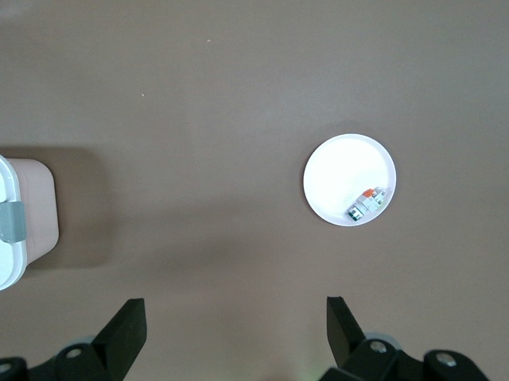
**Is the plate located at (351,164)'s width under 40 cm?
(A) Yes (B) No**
(A)

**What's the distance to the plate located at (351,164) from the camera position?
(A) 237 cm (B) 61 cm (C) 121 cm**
(B)

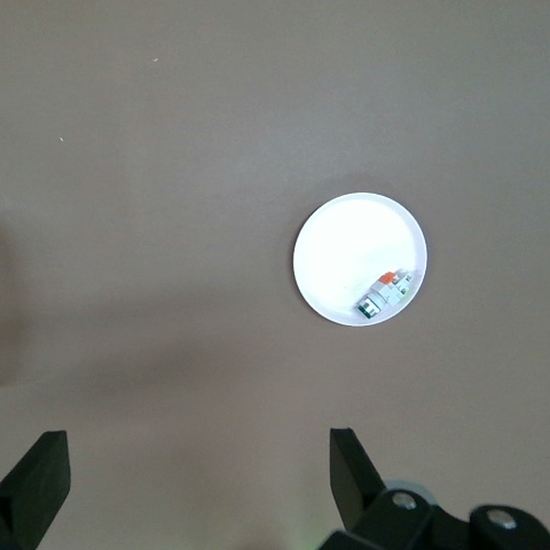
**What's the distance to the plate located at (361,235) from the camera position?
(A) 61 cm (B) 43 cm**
(A)

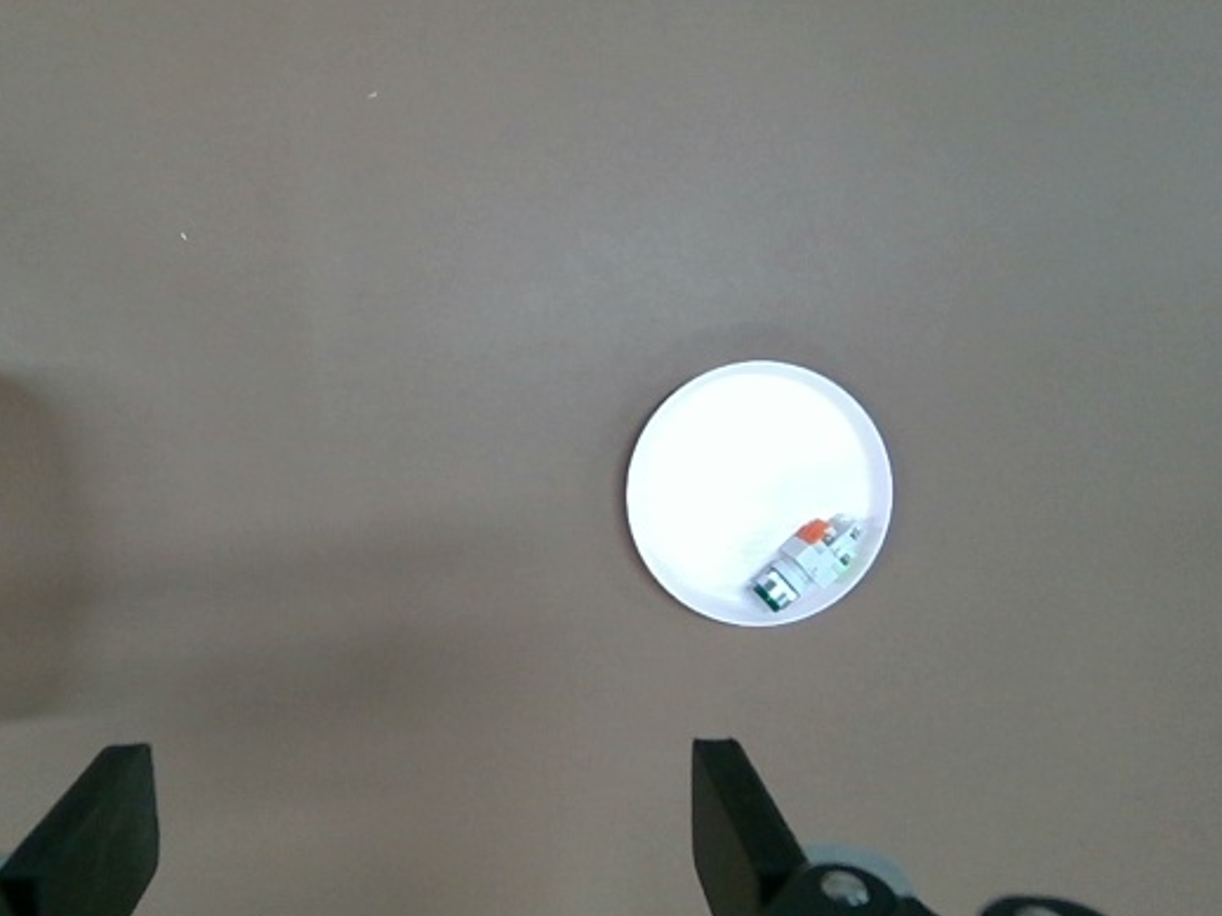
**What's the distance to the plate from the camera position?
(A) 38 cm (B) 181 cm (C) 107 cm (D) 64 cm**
(D)

